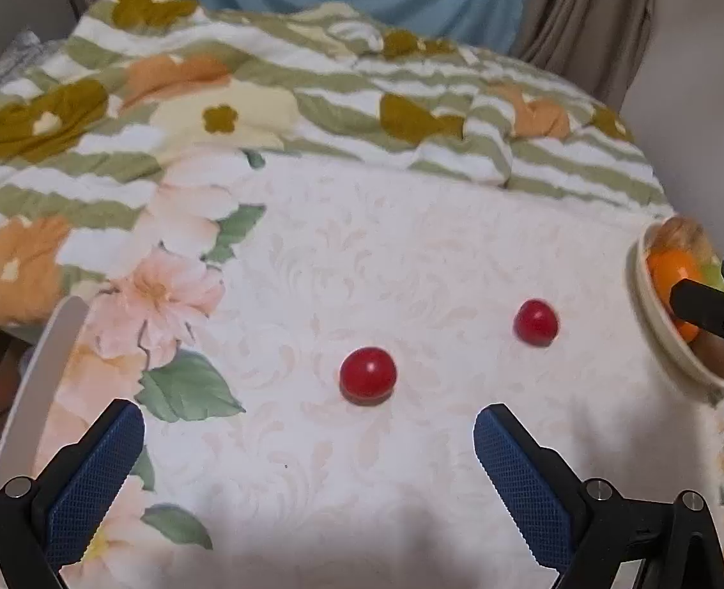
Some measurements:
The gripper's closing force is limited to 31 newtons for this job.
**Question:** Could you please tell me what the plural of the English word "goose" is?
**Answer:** Geese

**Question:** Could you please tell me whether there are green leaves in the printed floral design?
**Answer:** Yes, there are

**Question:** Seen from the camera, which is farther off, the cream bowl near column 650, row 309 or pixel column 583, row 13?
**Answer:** Pixel column 583, row 13 is further away.

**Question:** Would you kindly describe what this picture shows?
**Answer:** Two small round red objects lie on a pale floral surface between dark gripper fingers, with a patterned bedspread behind and a bowl of fruit at the right edge.

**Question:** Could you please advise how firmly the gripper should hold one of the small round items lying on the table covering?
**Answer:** Gently, to avoid crushing it

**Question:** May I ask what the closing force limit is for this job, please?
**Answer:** 31 newtons

